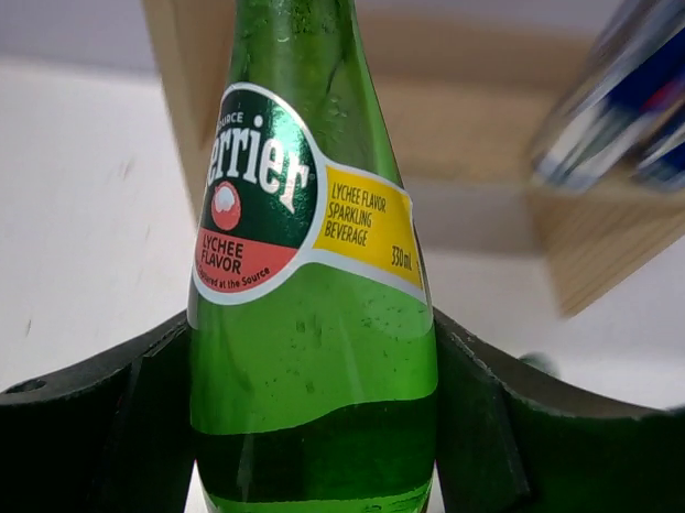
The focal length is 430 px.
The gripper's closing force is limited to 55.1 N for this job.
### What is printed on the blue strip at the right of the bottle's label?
That strip is yellow, not blue; it reads "Lychee flavor sparkling beverage 330 ml".

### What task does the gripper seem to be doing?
It seems to be gripping a drink bottle, perhaps to pick it up or put it down.

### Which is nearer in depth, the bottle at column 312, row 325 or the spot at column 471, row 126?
bottle

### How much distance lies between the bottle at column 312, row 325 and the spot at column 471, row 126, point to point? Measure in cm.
25.6

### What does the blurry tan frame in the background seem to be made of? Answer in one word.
Wood

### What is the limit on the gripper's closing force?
The closing force is limited to 55.1 N.

